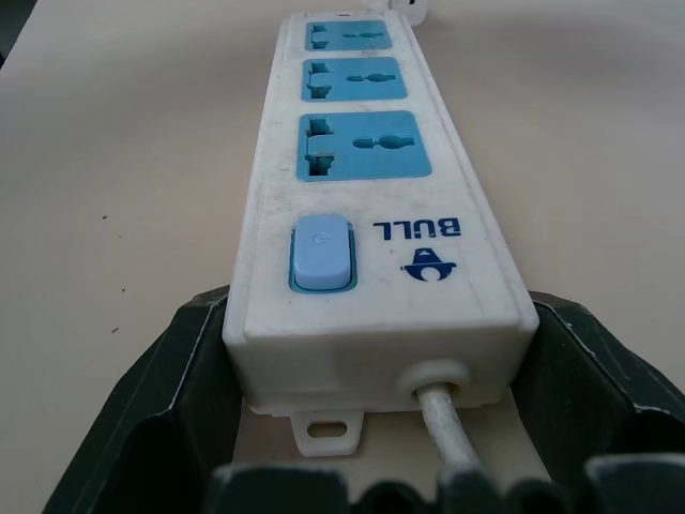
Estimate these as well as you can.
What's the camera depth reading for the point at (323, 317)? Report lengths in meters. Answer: 0.070m
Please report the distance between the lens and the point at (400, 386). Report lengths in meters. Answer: 0.078m
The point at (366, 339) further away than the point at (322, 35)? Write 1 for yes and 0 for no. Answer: 0
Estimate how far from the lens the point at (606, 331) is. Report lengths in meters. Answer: 0.069m
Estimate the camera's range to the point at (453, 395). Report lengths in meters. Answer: 0.081m
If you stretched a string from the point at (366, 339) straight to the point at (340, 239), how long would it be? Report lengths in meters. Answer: 0.019m
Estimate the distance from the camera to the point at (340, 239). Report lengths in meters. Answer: 0.078m
